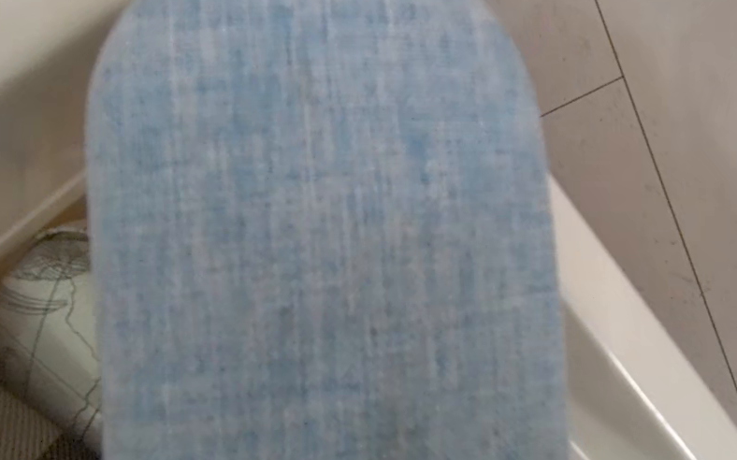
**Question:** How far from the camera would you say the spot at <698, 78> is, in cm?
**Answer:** 25 cm.

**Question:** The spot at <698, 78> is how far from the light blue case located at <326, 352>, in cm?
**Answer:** I get 23 cm.

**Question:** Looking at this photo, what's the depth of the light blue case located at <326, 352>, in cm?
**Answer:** 7 cm from the camera.

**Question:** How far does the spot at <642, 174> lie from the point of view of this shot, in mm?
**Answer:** Maybe 286 mm.

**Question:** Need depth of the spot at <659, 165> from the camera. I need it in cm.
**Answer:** Roughly 28 cm from the viewpoint.

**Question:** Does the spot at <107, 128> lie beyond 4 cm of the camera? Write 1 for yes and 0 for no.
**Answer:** 1

